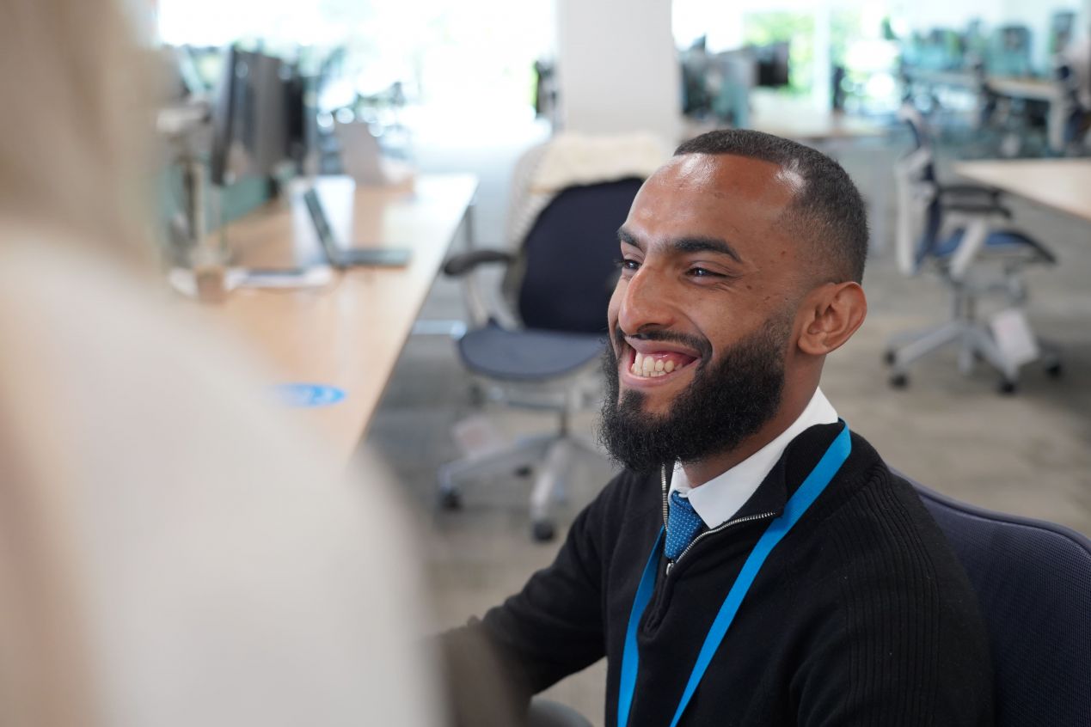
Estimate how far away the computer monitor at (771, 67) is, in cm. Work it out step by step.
Edge pixels: (773, 42), (773, 88)
Actual size: about 31.3 cm
Size in the image = 88 - 42 = 46 px
Focal length: about 1090 px
Distance = focal length * actual size / size in the image = 1090 * 31.3 / 46 = 741.7 cm
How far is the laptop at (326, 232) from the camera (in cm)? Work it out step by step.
Edge pixels: (303, 193), (409, 262)
Actual size: about 36.1 cm
Size in the image = sqrt((409 - 303)^2 + (262 - 193)^2) = 126 px
Distance = focal length * actual size / size in the image = 1090 * 36.1 / 126 = 312.3 cm
